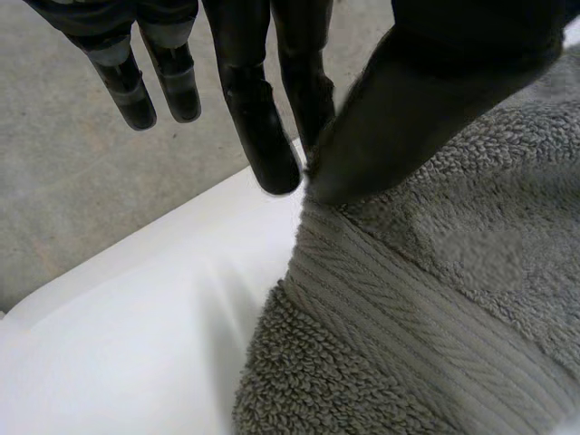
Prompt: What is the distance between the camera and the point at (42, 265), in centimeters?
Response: Approximately 54.6 cm.

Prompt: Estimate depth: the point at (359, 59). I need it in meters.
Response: The point at (359, 59) sits about 0.633 m away.

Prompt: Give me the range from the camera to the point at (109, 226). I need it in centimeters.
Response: 56.4 cm.

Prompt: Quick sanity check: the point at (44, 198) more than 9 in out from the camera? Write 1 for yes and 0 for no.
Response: 1

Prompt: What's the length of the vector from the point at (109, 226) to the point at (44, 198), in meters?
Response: approx 0.095 m

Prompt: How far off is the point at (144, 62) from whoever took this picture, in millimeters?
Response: 512 mm, roughly.

